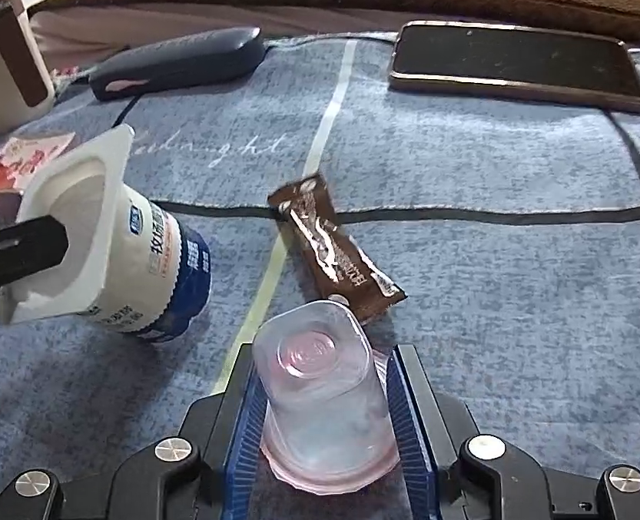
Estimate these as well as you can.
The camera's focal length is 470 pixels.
Which is closer: the blue checked blanket at (525, 272), the spot at (605, 442)?
Options: the blue checked blanket at (525, 272) | the spot at (605, 442)
=> the spot at (605, 442)
Which is closer: the brown wrapper at (333, 249), the spot at (479, 331)?
Options: the brown wrapper at (333, 249) | the spot at (479, 331)
=> the spot at (479, 331)
Which is closer: the spot at (564, 203), the spot at (129, 237)?
Options: the spot at (129, 237) | the spot at (564, 203)
=> the spot at (129, 237)
Which is closer: the spot at (240, 465), the spot at (271, 45)?
Options: the spot at (271, 45) | the spot at (240, 465)
=> the spot at (240, 465)
Estimate how far the brown wrapper at (333, 249) lies from the spot at (240, 465) in the physical scene.
Options: 0.060 metres | 0.104 metres
=> 0.104 metres
